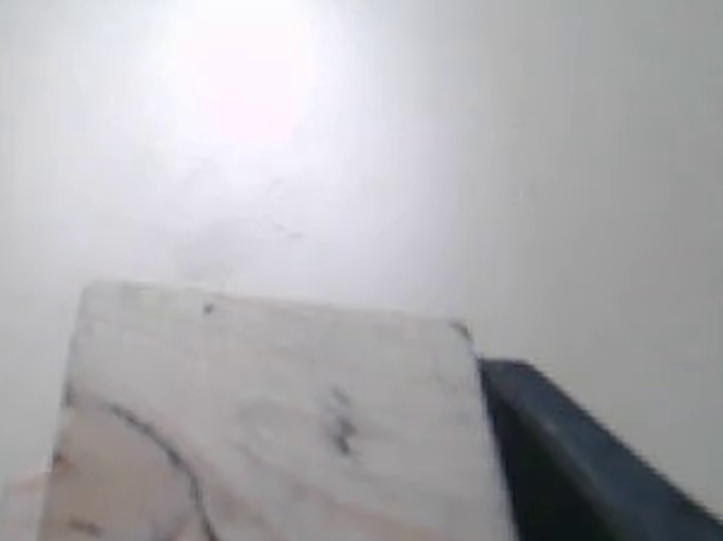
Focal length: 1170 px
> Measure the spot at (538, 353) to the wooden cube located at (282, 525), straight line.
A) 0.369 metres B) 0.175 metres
A)
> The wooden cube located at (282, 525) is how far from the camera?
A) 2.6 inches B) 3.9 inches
B)
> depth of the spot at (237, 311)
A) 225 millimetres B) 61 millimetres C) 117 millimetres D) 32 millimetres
C)
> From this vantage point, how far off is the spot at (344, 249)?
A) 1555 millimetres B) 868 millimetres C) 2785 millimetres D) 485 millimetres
D)
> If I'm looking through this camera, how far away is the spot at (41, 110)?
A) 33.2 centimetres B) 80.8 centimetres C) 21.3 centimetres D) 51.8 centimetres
D)
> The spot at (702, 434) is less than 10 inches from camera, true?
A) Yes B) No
B)
